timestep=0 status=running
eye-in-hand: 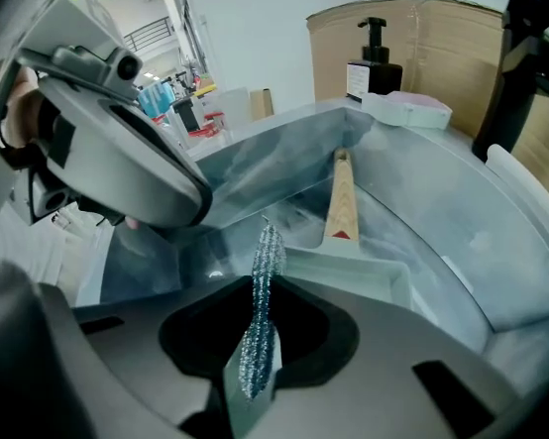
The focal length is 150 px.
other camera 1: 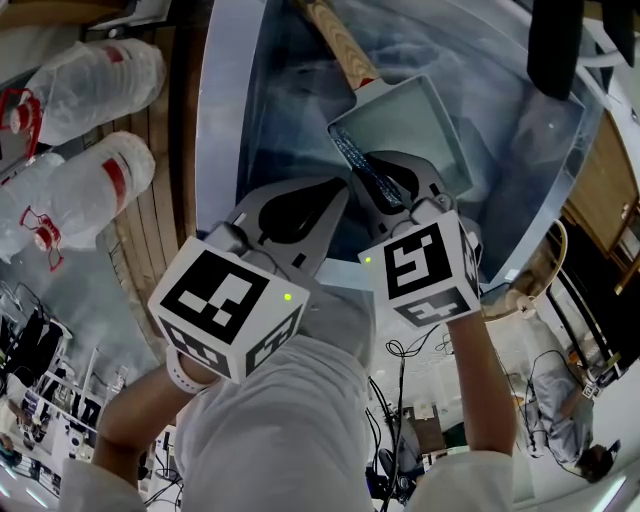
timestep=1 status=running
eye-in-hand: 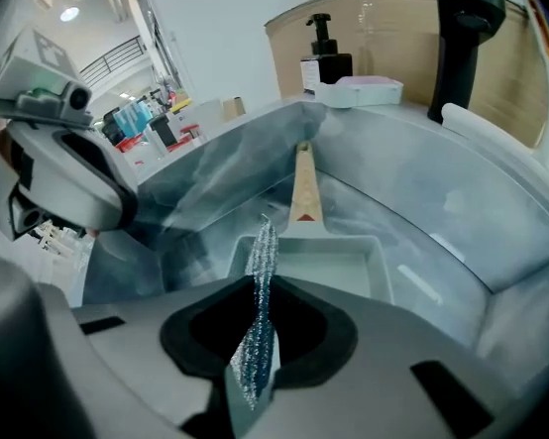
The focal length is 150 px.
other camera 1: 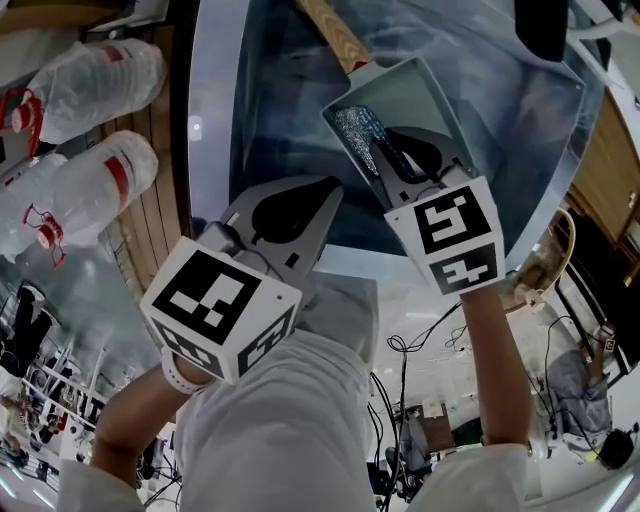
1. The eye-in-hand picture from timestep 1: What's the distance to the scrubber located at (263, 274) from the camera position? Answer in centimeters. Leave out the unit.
11.2
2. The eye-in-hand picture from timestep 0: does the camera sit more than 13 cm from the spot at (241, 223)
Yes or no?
Yes
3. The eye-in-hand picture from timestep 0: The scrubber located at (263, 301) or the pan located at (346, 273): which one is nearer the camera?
scrubber
